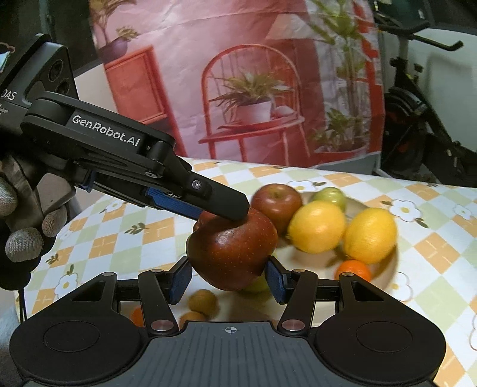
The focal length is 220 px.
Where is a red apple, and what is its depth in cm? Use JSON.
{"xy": [227, 253], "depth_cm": 12.1}
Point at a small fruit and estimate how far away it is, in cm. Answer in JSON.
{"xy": [371, 234], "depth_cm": 17.5}
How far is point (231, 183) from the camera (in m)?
0.426
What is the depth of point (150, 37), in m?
0.602
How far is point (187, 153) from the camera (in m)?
0.881
